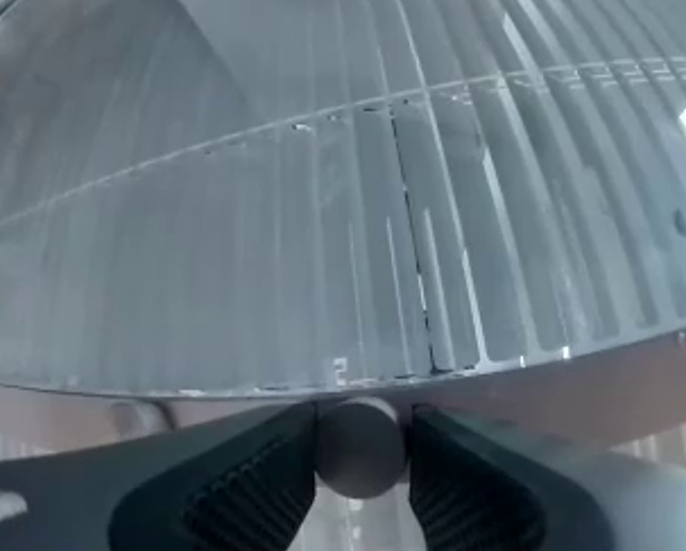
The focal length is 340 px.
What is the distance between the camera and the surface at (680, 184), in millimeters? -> 119 mm.
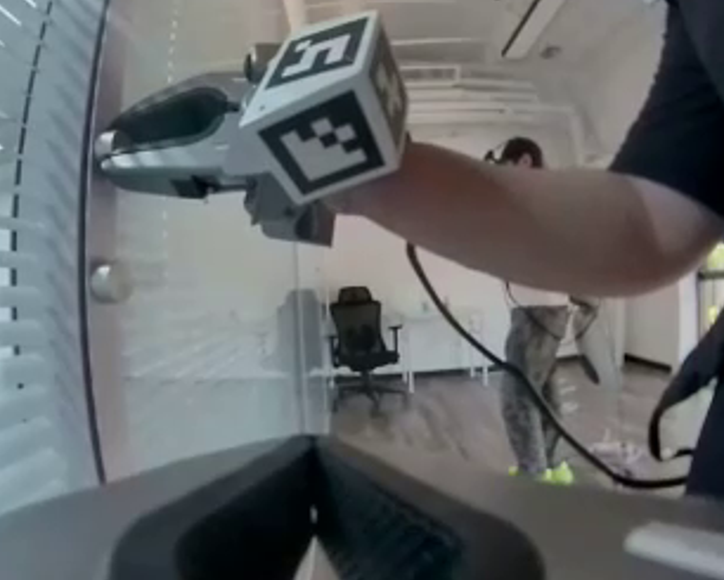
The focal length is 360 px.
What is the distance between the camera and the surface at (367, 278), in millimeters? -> 3267 mm.
